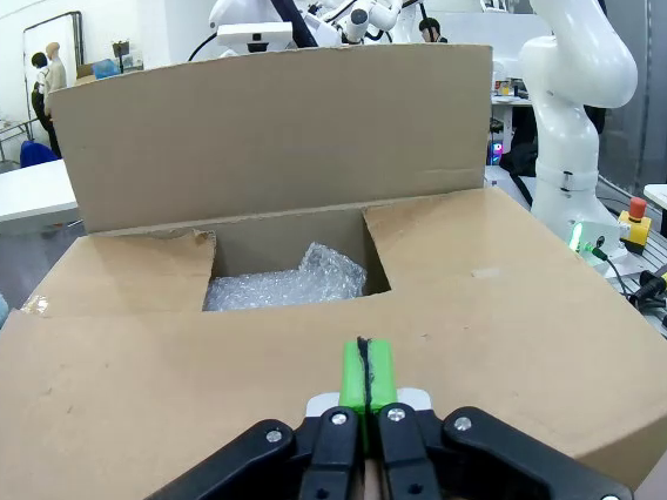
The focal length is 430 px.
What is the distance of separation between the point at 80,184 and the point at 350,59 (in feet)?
0.76

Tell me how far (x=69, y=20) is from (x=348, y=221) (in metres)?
5.37

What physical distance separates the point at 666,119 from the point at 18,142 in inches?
268.93

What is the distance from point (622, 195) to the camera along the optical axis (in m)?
3.06

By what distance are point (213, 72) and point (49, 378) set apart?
0.723 feet

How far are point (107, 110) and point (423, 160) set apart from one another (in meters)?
0.25

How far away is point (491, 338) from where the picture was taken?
0.18m

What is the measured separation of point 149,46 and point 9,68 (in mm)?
2763

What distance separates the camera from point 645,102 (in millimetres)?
2667

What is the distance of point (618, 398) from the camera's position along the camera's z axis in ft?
0.45

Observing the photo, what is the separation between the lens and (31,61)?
3.87 meters

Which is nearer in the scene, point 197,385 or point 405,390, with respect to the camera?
point 405,390

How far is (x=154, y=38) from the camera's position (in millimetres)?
2930

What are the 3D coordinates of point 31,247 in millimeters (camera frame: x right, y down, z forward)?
(-2441, -17, 2824)

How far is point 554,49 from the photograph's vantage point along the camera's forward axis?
54.7 centimetres

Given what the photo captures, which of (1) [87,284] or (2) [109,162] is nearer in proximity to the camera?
(1) [87,284]

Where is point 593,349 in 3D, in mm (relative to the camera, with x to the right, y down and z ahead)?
(118, 45, 164)

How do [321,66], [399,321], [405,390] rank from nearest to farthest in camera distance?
[405,390], [399,321], [321,66]

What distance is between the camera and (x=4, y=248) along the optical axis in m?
2.84

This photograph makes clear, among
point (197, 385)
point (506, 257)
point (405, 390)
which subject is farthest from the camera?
point (506, 257)

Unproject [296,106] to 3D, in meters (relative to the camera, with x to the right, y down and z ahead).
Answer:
(-0.027, -0.103, 0.292)

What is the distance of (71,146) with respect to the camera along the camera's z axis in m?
0.28

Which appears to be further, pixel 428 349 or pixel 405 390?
pixel 428 349
